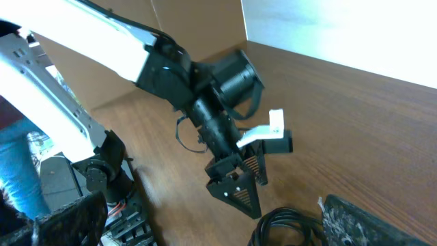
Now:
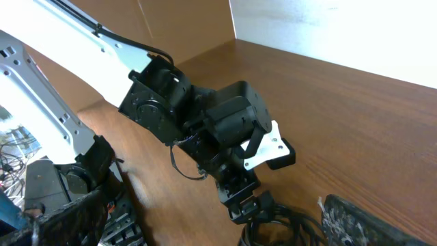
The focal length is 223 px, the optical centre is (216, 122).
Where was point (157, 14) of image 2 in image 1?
[169, 15]
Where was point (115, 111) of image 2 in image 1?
[127, 111]
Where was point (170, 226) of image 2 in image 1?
[179, 226]
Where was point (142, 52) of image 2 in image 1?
moved
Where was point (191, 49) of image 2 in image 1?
[202, 50]
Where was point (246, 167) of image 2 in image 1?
moved
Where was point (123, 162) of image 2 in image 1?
[133, 160]
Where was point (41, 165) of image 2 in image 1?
[54, 162]
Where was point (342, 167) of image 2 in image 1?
[355, 172]
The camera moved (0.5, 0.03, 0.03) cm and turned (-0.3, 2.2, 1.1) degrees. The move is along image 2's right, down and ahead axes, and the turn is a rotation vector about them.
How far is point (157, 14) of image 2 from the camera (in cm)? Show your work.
Match in image 1: (169, 15)
Lens distortion: small
Without the rotation = (169, 15) rotated by (0.3, -2.2, -1.1) degrees = (158, 14)
Disparity in x = 158 - 157 = 1 px, too small to triangulate
Estimated depth: about 88.1 cm
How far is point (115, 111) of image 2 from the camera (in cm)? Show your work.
Match in image 1: (127, 111)
Lens distortion: small
Without the rotation = (127, 111) rotated by (0.3, -2.2, -1.1) degrees = (117, 111)
Disparity in x = 117 - 115 = 2 px, too small to triangulate
Estimated depth: about 80.4 cm
